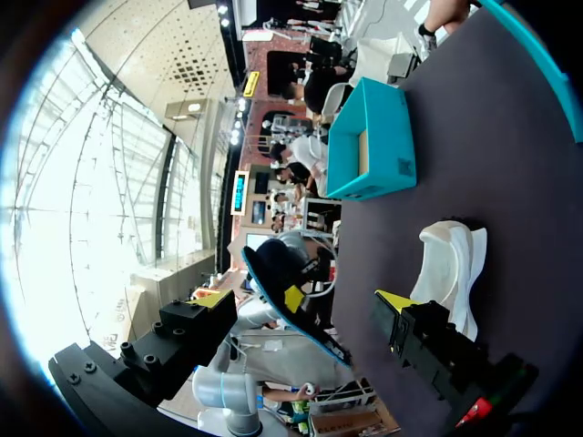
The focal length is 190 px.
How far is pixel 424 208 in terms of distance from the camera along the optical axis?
382 millimetres

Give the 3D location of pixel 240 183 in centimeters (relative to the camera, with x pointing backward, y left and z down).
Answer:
(-687.3, 244.7, -153.2)

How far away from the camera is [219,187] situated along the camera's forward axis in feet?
22.62

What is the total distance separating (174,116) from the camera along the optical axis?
4851 mm

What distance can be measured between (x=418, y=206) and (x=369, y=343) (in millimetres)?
479

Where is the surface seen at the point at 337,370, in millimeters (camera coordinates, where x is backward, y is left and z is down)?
(-824, -181, 808)

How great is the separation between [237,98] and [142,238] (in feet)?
18.72

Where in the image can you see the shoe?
(446, 268)

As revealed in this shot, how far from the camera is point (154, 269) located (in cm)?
448.2

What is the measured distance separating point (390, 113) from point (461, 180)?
253 millimetres

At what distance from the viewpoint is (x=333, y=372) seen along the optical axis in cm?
81.0

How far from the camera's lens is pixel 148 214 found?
4644mm

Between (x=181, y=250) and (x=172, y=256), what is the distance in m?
0.43

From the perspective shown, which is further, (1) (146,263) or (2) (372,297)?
(1) (146,263)

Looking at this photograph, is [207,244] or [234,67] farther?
[207,244]

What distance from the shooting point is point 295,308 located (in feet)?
0.85

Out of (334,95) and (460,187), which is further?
(334,95)

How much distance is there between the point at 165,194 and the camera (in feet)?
17.45
